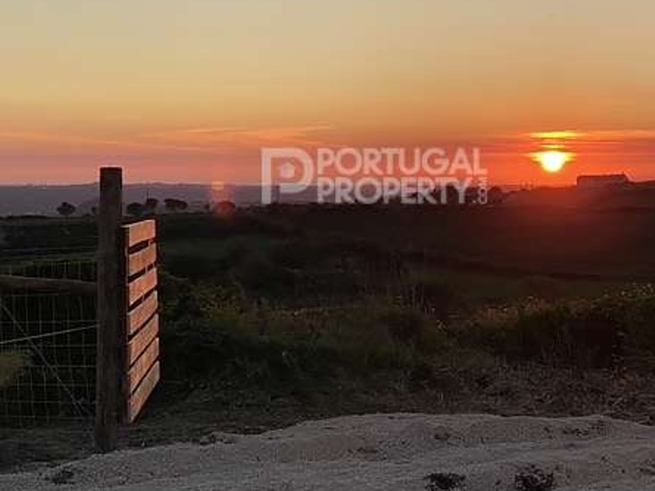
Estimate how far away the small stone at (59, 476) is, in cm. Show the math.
Opposite edges: (46, 477), (75, 475)
Physical size ≈ 21.1 cm
Size in the image = √((75 − 46)² + (477 − 475)²) = 29 px
Focal length ≈ 1020 px
Distance from the camera = focal length × physical size / size in the image = 1020 × 21.1 / 29 = 742.1 cm
